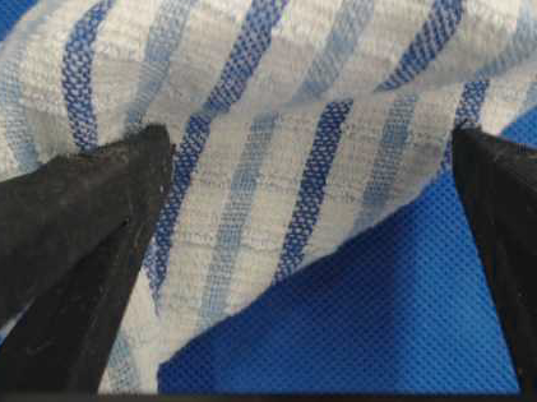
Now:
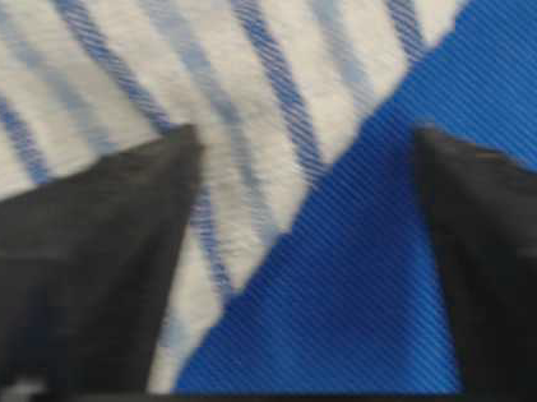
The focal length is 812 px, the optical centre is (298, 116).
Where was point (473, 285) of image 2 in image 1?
on the gripper
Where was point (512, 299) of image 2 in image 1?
on the gripper
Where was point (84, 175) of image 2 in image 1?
on the gripper
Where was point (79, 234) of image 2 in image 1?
on the gripper
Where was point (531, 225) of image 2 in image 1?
on the gripper
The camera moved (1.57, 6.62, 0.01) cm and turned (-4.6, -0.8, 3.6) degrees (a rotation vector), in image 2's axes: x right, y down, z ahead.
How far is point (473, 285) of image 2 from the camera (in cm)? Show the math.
In image 1: it moves with the camera, so can't triangulate
Estimated depth: about 13.1 cm
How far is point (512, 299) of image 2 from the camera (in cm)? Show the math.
In image 1: it moves with the camera, so can't triangulate
Estimated depth: about 10.9 cm
